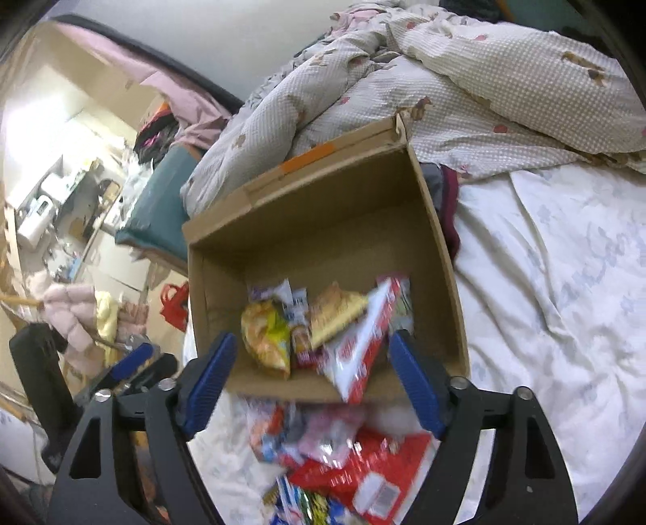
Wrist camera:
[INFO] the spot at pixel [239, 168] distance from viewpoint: 44 centimetres
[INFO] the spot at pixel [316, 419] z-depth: 23 centimetres
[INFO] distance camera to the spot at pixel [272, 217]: 26 centimetres
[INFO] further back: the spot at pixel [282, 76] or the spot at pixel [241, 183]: The spot at pixel [282, 76]
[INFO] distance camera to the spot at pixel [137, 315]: 192 centimetres
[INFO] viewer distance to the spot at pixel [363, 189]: 23 centimetres
